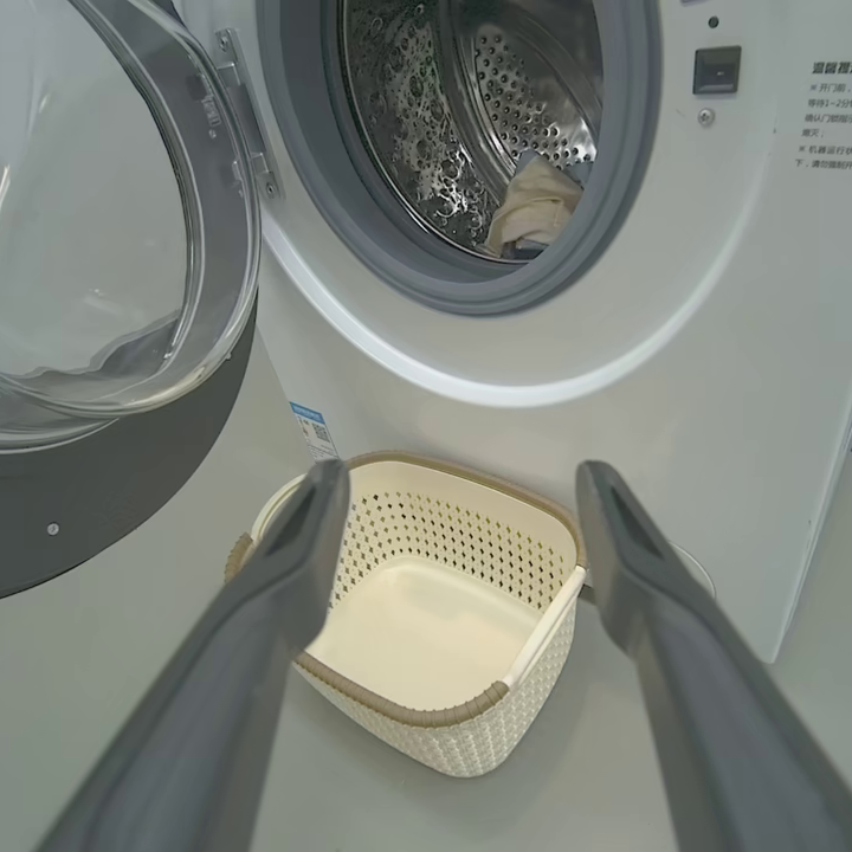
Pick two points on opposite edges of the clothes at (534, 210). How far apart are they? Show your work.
Actual size ≈ 8.1 cm
Opposite edges: (515, 251), (556, 168)
Apparent size = √((556 - 515)² + (251 - 168)²) = 93 px
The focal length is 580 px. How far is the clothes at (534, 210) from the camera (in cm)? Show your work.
Distance from the camera = focal length · actual size / apparent size = 580 · 8.1 / 93 = 50.5 cm
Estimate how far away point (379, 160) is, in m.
0.54
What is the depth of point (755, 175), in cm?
30.1
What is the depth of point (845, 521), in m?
0.63
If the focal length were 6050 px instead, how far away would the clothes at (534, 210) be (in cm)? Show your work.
Distance from the camera = focal length · actual size / apparent size = 6050 · 8.1 / 93 = 526.9 cm
